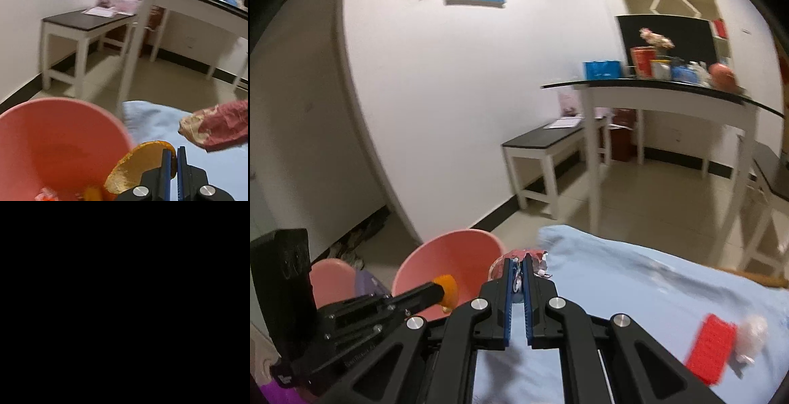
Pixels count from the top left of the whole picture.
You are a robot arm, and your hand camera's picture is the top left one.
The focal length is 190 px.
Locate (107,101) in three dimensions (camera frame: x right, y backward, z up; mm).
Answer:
(-108, -1244, -5)

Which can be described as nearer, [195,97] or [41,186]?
[41,186]

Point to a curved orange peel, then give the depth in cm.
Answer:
(135, 167), 13.6 cm

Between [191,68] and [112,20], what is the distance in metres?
1.149

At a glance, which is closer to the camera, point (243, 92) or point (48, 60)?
point (48, 60)

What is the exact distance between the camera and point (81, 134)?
0.337 m

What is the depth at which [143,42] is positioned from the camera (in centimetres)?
185.0

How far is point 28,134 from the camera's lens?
311mm

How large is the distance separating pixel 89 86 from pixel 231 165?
3.778 ft

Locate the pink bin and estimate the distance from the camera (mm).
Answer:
(47, 135), 336 mm

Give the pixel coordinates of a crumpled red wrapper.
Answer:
(222, 125)

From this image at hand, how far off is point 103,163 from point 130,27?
1.587 m

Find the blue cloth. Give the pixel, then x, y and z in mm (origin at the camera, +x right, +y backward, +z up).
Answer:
[234, 166], at (196, -292, -123)

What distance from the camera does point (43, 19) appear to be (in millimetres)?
954

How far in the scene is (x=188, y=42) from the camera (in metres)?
1.843

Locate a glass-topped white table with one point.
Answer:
[203,4]

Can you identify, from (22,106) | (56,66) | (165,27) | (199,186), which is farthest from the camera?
(165,27)

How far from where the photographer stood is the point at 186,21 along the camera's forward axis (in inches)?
68.75

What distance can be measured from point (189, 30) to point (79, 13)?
1.152 metres

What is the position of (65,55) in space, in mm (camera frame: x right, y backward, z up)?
(-456, -1387, 330)

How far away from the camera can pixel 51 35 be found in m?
1.059

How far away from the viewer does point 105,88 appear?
4.460ft
